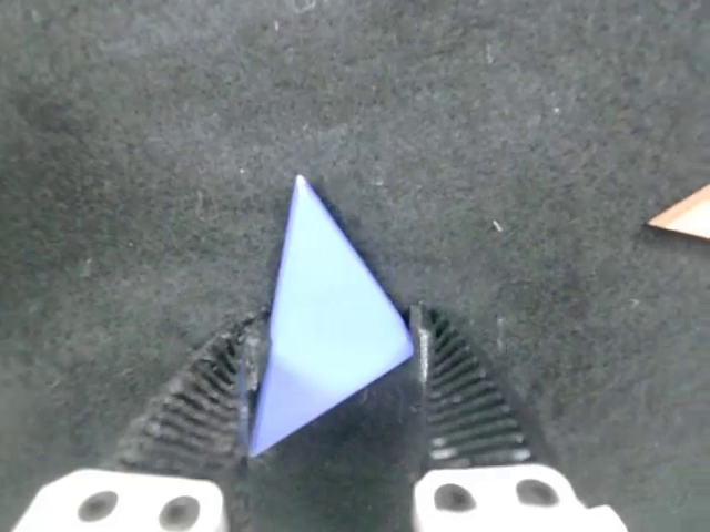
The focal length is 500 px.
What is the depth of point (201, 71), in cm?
10.5
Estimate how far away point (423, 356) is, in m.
0.108
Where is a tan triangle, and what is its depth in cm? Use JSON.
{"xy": [686, 214], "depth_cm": 12.3}
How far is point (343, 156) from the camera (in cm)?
11.3
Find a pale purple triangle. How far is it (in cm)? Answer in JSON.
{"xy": [322, 287], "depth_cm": 10.9}
